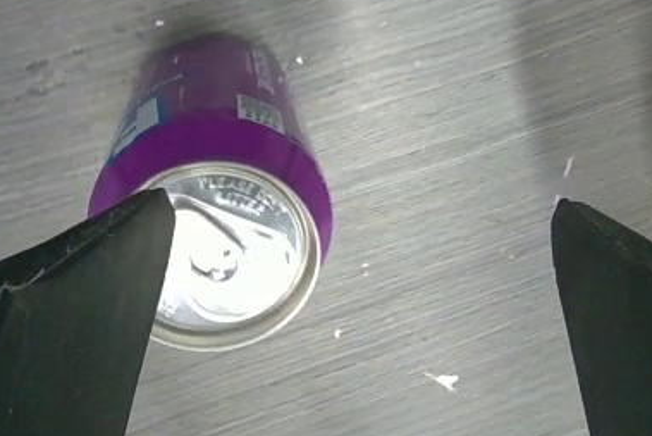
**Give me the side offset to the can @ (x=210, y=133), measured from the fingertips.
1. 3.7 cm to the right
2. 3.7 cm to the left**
2. 3.7 cm to the left

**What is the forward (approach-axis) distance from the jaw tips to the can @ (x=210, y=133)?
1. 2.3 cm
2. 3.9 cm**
1. 2.3 cm

